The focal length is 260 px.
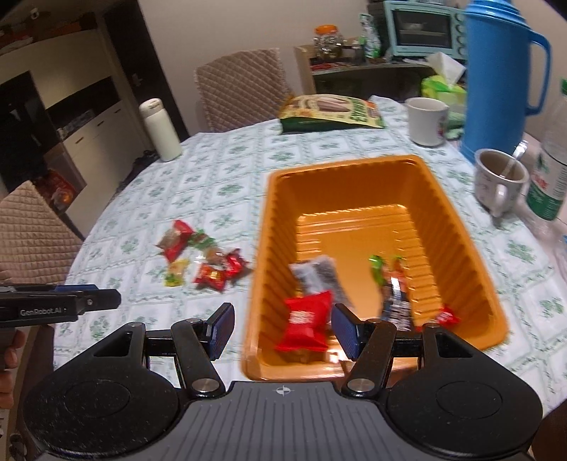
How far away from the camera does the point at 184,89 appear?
1253 millimetres

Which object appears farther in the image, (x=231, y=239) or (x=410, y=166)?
(x=231, y=239)

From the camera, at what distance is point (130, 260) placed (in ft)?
1.331

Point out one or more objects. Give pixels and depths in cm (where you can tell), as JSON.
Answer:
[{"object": "grey packet", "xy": [315, 275], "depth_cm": 27.3}, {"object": "small red sweet", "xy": [447, 317], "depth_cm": 20.5}, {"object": "spoon", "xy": [520, 149]}, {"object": "long bar", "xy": [395, 294], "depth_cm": 23.3}, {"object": "red packet", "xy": [307, 319], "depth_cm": 22.0}]

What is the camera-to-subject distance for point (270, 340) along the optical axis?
212 millimetres

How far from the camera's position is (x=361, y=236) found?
32.5 cm

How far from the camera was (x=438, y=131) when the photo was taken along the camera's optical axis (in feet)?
1.337

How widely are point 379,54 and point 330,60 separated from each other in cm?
27.6

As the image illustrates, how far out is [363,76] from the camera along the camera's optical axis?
1.225 meters

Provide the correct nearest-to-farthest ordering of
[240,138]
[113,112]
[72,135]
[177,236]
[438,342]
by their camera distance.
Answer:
[438,342]
[177,236]
[240,138]
[72,135]
[113,112]

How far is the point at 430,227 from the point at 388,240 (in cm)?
5.8

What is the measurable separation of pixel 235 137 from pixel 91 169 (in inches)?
83.32

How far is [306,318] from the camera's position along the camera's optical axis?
220 millimetres

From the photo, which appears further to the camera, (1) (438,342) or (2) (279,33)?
(2) (279,33)

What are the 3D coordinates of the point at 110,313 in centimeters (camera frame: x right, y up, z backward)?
(-26.2, -10.3, -33.0)

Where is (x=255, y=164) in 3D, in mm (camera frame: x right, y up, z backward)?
(-56, 165, -520)

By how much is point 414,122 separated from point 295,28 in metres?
1.096

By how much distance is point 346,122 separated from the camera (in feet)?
1.764
